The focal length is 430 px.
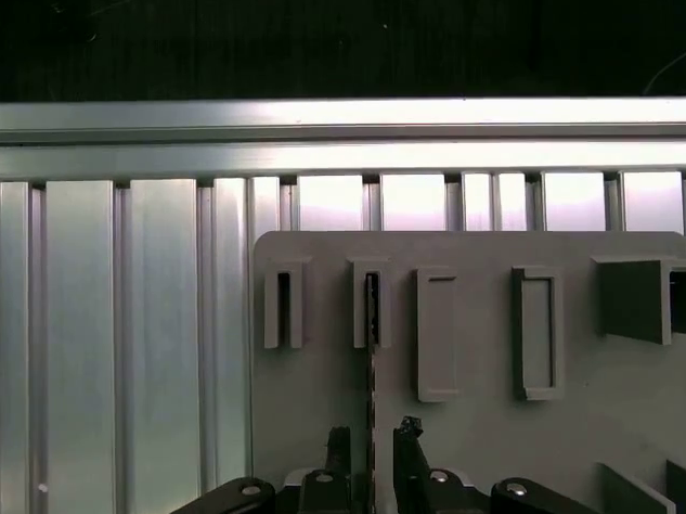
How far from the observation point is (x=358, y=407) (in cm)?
19.6

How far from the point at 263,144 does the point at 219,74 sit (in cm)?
91.1

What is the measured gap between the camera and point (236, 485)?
0.105 m

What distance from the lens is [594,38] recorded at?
1.044 m

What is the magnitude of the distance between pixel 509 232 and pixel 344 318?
0.087 meters

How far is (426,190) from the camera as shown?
206mm

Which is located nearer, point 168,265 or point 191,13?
point 168,265

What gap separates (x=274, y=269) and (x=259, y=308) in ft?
0.103

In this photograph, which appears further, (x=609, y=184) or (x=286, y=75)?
(x=286, y=75)

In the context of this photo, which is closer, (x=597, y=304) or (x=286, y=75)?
(x=597, y=304)

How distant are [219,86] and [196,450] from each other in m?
0.961

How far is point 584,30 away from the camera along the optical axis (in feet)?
3.425

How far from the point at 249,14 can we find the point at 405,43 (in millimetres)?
376

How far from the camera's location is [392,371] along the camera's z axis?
0.196 m

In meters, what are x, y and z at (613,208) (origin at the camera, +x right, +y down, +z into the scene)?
(0.135, -0.024, 0.212)

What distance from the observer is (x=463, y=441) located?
196 millimetres

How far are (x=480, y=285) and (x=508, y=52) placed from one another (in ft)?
3.394

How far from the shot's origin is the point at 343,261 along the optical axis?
0.198m

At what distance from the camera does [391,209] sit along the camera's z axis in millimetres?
205

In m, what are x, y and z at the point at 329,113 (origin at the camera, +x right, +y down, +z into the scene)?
(-0.006, -0.068, 0.205)

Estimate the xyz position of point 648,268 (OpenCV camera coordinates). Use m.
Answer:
(0.121, 0.005, 0.169)
